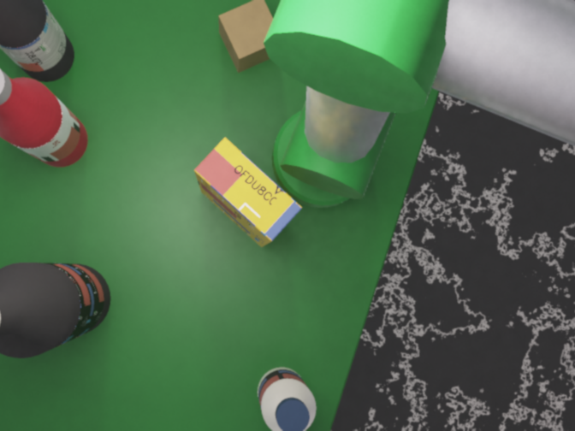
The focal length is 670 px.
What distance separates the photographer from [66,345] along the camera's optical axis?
2.323 feet

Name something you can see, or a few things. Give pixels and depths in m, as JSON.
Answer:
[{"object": "block", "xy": [246, 33], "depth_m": 0.700}, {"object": "bottle", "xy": [30, 308], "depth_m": 0.486}, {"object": "box", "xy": [245, 193], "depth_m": 0.569}]

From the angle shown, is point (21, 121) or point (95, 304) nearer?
point (21, 121)

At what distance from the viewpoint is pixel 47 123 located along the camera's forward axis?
0.582 meters

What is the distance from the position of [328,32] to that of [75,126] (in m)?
0.449

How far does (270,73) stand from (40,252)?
1.047 ft

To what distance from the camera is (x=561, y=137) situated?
0.347 meters

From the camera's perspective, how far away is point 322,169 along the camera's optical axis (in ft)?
1.900

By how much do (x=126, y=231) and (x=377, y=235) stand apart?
275 mm

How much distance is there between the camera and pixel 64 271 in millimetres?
572

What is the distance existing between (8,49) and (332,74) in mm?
417

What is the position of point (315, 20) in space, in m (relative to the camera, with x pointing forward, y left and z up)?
(0.286, -0.012, 0.082)

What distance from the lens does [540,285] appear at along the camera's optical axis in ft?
5.106

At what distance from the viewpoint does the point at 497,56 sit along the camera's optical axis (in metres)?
0.309

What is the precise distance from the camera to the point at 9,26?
0.578 m

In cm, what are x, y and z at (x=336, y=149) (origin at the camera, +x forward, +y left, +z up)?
(53.0, -3.9, 5.2)

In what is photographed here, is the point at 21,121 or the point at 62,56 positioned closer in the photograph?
the point at 21,121
